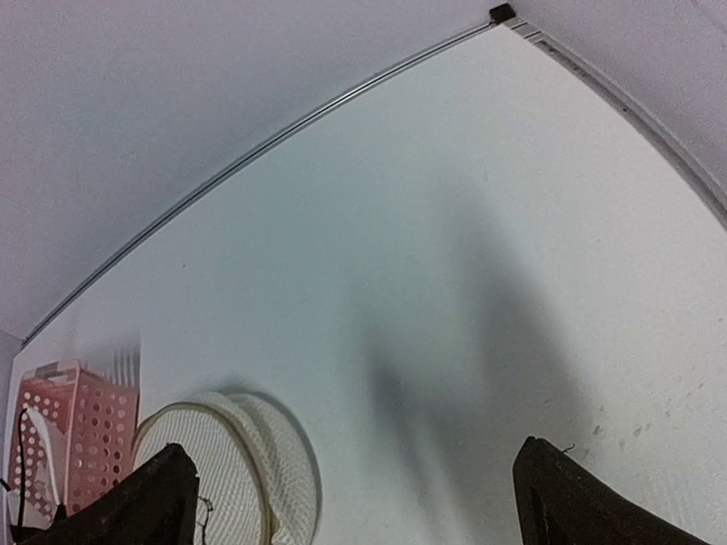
How far is the laundry bag located at (223, 466) located from point (66, 450), in centimetres? Round it. Answer: 17
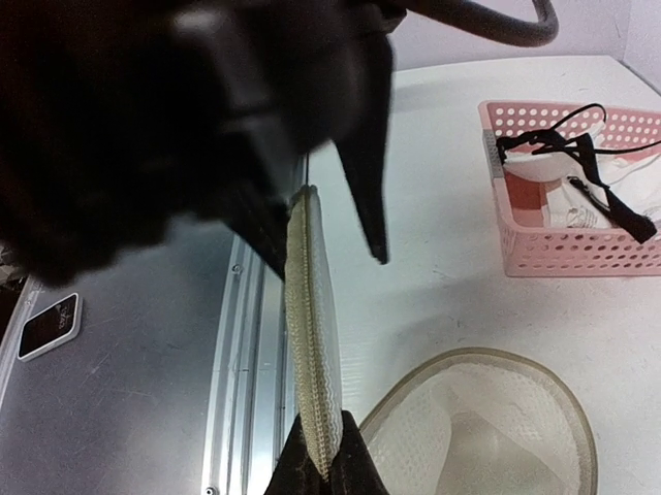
How far is point (122, 336) located from the pink basket located at (578, 253), in centimetres? Round it. Answer: 51
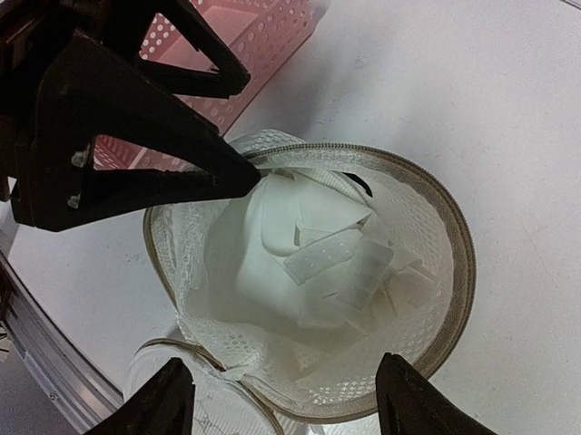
How far is the soft white bra located at (303, 257) located from point (461, 120), in centimetres? Round it. Answer: 21
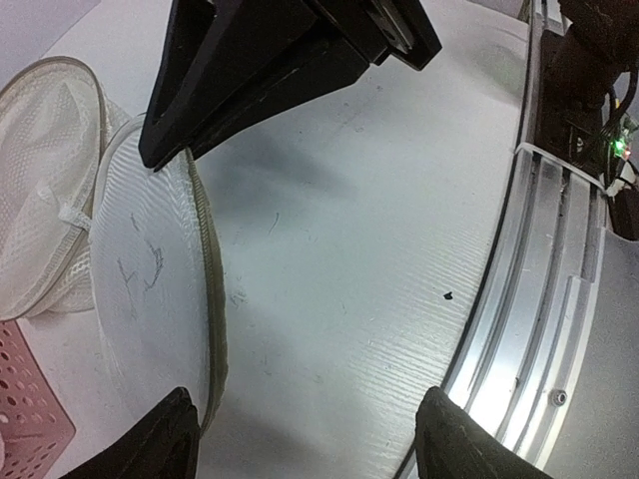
How far is the metal base rail located at (543, 299) located from point (371, 330), in centimetres? Round it. Answer: 12
